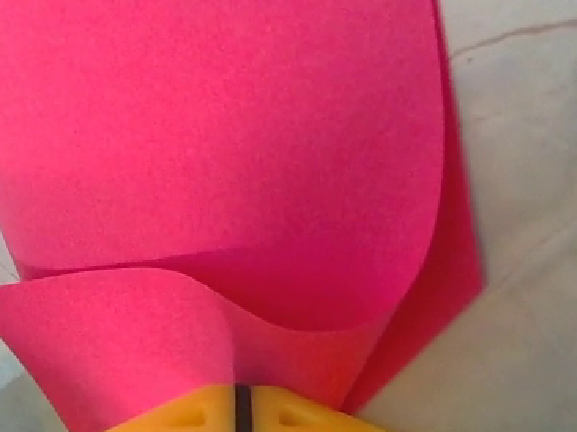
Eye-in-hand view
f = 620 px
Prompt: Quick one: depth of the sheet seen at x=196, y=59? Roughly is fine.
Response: Roughly 7 centimetres.

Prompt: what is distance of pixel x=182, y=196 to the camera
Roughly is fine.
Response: Roughly 8 centimetres from the viewpoint.

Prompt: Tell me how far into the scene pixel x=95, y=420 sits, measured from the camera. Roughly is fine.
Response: It's roughly 13 centimetres from the lens.

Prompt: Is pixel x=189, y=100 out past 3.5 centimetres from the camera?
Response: Yep

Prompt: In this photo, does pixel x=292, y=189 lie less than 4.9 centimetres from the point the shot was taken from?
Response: Nope

